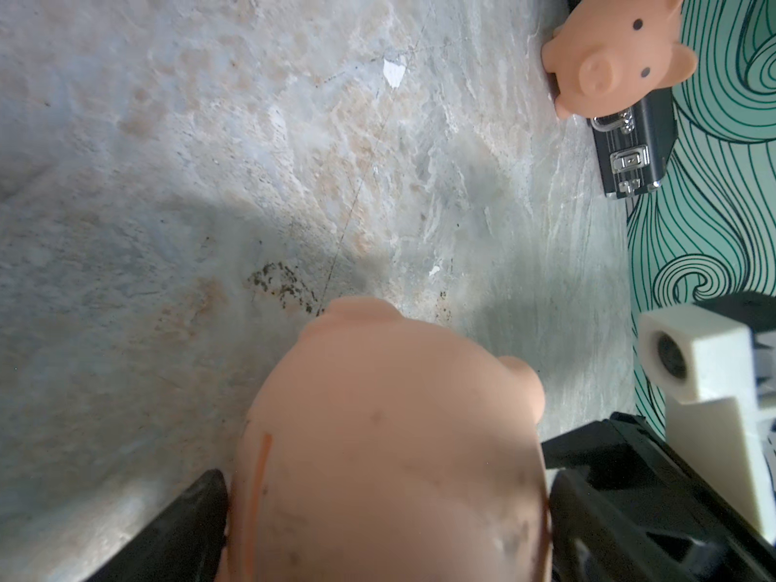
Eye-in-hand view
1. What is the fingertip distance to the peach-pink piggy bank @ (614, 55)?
38 centimetres
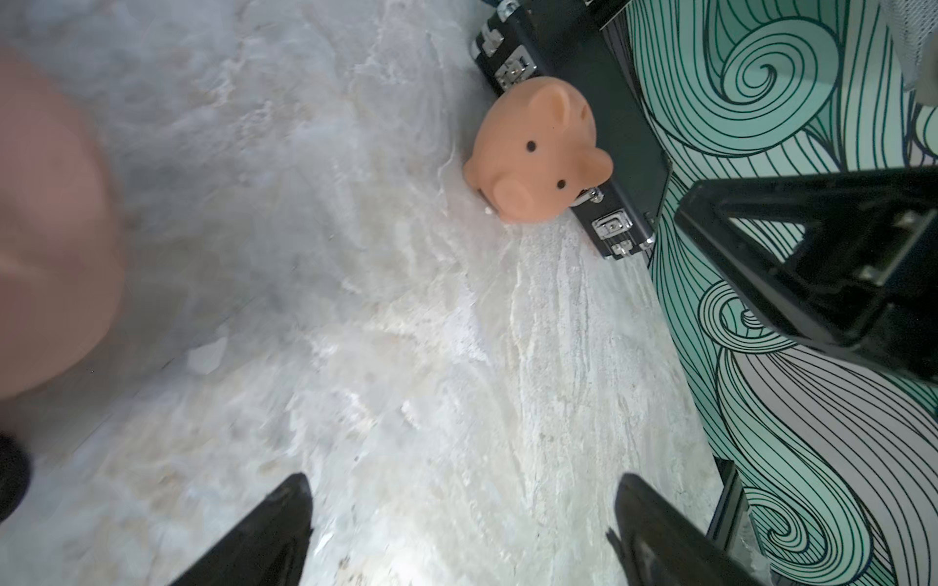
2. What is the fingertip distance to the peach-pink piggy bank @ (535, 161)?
23 centimetres
